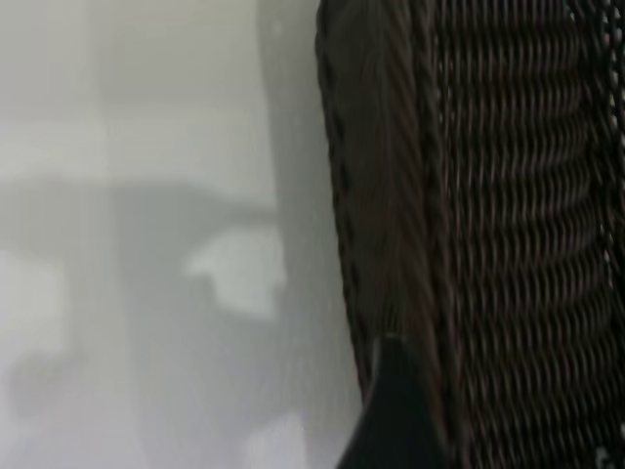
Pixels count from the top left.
Is the surface at (17, 256) less than 40 cm away from where the picture was taken?
yes
Depth reading at the surface at (71, 168)? Tell me briefly.
Looks like 24.8 cm.
Estimate the true distance between the surface at (71, 168) and the surface at (234, 51). Tell me briefly.
About 8.7 cm apart.
How far off is the surface at (66, 24) from whoever took this picture? Tell me briefly.
Roughly 24.8 cm from the viewpoint.
